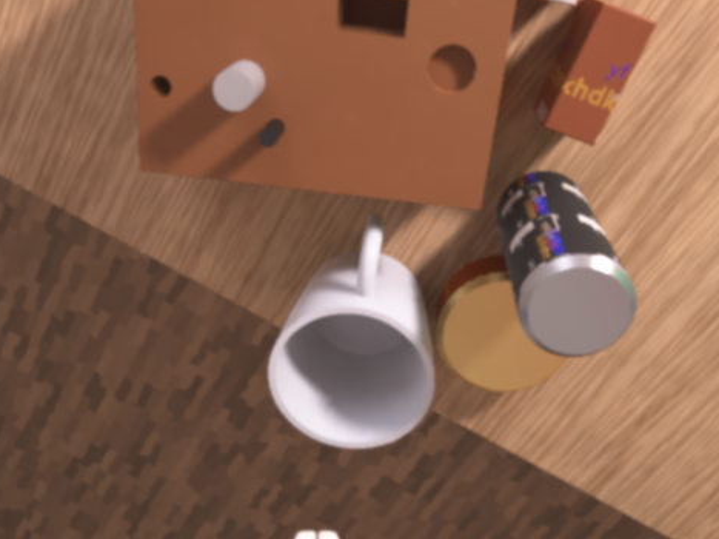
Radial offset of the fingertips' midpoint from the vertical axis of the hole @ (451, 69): 3.6 cm
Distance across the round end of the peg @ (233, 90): 1.9 cm
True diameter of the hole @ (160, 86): 1.1 cm
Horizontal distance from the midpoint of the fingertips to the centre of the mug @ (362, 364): 14.6 cm
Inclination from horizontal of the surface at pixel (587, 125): 0°
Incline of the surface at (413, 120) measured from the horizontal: 0°
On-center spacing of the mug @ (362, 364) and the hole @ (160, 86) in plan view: 18.5 cm
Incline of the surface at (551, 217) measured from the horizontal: 90°
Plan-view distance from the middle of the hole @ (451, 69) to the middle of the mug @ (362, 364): 17.5 cm
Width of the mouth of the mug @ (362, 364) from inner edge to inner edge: 8.5 cm
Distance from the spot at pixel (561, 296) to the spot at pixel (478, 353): 13.7 cm
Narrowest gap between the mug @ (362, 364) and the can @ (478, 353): 0.5 cm
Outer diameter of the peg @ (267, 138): 0.9 cm
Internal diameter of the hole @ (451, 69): 2.3 cm
